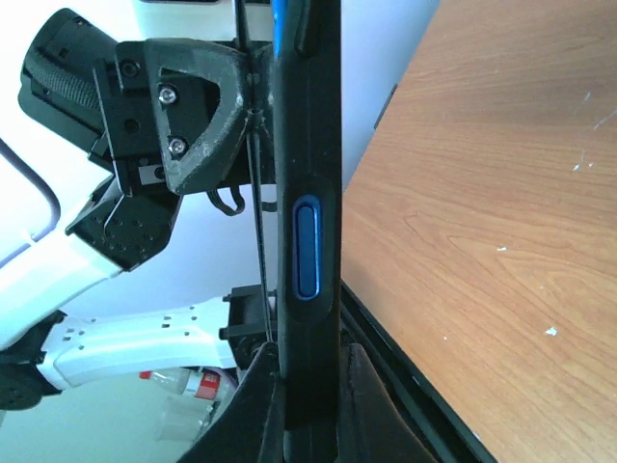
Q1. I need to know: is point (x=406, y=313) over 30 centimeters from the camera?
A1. yes

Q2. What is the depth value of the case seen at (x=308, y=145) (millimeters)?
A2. 66 millimeters

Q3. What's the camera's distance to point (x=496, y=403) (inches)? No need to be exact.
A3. 11 inches

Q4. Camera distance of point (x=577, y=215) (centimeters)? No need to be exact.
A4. 27 centimeters

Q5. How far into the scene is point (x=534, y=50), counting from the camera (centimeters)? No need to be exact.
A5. 37 centimeters

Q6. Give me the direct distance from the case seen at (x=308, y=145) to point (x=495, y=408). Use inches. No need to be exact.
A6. 11 inches

